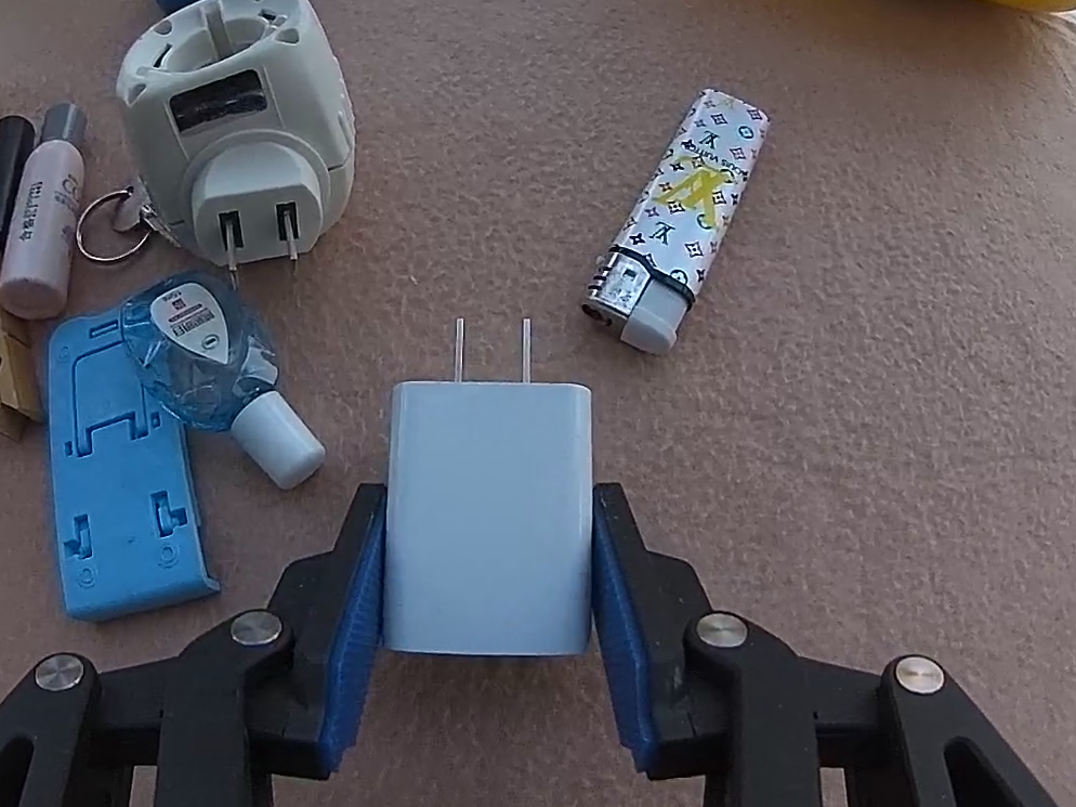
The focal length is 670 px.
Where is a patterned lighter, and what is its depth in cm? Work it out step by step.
Location: (680, 218)
Endpoints: (638, 199), (722, 242)
Span in pixels = sqrt((722 - 638)^2 + (242 - 199)^2) = 94 px
Physical span: about 2.3 cm
Distance = focal length * physical span / span in pixels = 670 * 2.3 / 94 = 16.4 cm
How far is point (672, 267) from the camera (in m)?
0.147
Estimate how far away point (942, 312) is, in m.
0.152
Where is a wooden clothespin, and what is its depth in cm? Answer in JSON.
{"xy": [0, 364], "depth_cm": 14.1}
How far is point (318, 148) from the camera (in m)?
0.141
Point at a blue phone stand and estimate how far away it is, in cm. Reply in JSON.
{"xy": [119, 478], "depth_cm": 13.0}
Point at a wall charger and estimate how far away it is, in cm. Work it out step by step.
Location: (487, 518)
Endpoints: (386, 487), (592, 489)
Span in pixels = sqrt((592 - 386)^2 + (489 - 487)^2) = 206 px
Physical span: about 3.4 cm
Distance = focal length * physical span / span in pixels = 670 * 3.4 / 206 = 11.1 cm
